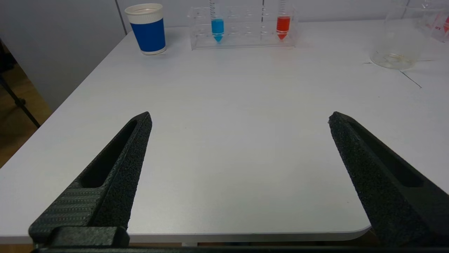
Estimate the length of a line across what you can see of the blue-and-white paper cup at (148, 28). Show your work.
Physical size ≈ 6.4 cm
Edge pixels: (133, 30), (163, 27)
Apparent size = √((163 − 133)² + (30 − 27)²) = 30 px
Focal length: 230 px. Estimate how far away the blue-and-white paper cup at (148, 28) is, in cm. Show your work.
Depth = focal length × physical size / apparent size = 230 × 6.4 / 30 = 49.1 cm
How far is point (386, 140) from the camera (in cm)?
29.2
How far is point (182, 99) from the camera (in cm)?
37.9
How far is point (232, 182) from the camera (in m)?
0.252
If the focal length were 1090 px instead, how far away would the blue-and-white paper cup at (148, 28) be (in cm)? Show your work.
Depth = focal length × physical size / apparent size = 1090 × 6.4 / 30 = 232.5 cm
